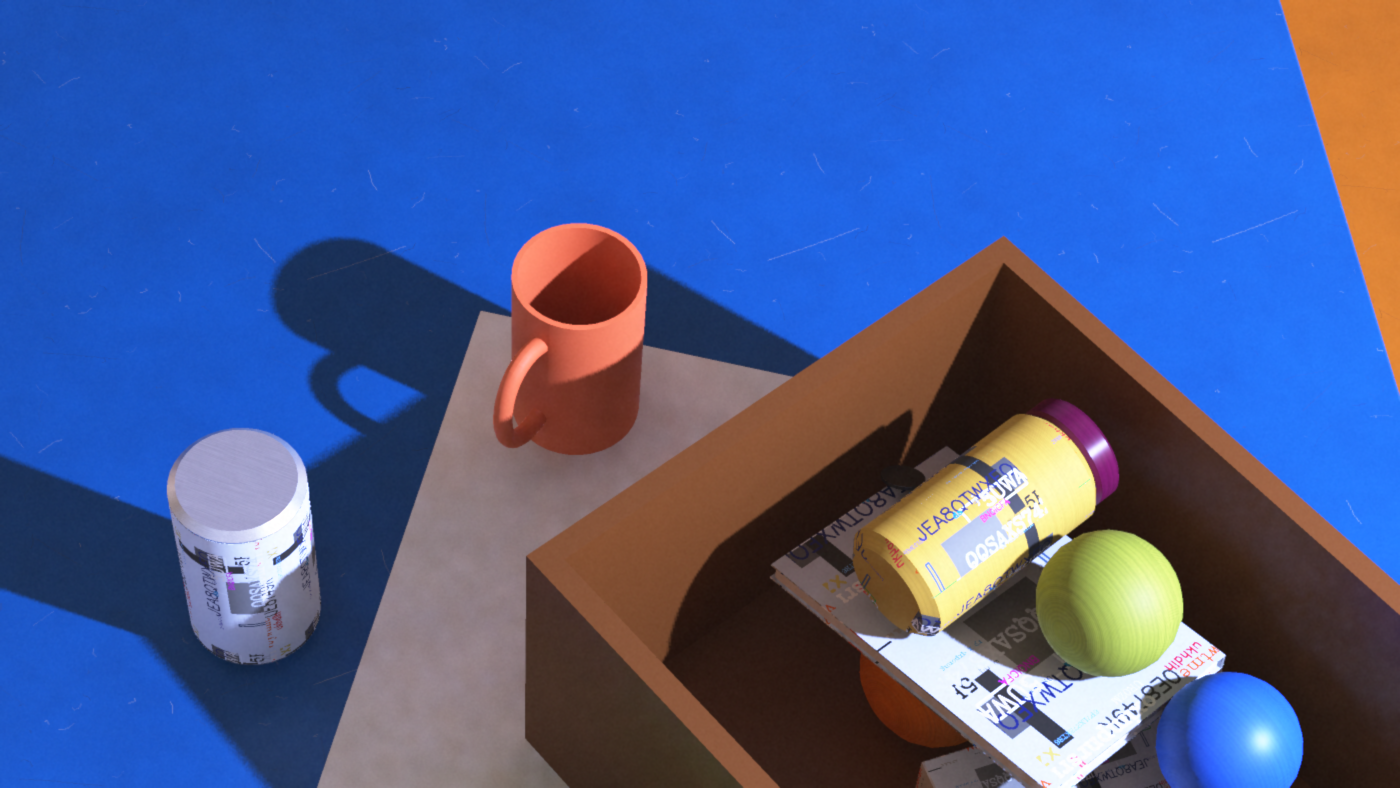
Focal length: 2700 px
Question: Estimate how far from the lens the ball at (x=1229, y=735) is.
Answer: 1.22 metres.

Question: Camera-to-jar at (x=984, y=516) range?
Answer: 1.25 metres.

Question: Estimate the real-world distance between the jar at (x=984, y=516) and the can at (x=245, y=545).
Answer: 0.35 metres.

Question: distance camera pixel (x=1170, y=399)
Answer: 1.28 metres.

